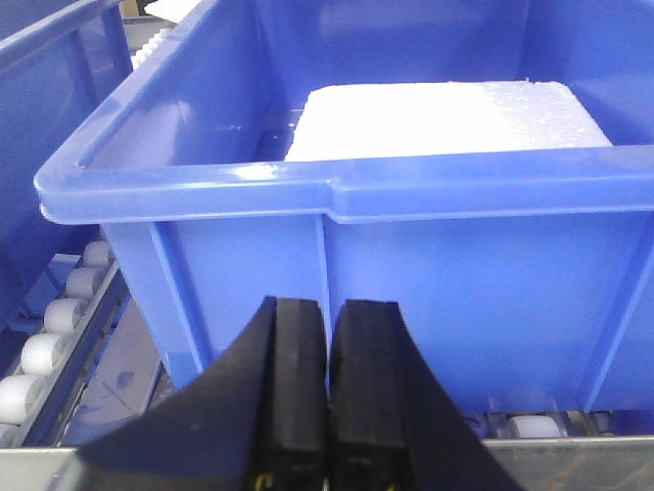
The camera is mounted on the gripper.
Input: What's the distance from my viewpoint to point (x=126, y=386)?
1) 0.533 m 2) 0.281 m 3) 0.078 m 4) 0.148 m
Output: 2
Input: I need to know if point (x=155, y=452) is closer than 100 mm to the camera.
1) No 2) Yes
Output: 2
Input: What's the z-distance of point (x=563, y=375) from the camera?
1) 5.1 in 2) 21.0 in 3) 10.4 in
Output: 3
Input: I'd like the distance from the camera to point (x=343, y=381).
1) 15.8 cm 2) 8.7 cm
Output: 2
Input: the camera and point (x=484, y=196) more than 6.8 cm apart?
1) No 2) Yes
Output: 2
